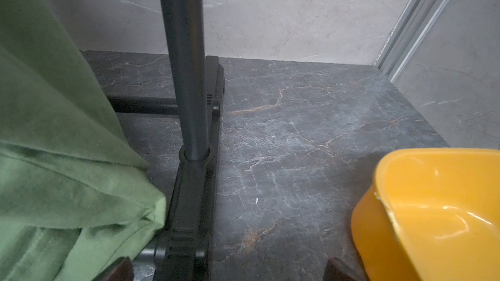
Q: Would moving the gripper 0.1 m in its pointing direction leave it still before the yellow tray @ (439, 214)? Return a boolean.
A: false
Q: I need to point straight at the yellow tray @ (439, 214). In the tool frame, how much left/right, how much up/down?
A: right 20.0 cm / down 4.7 cm
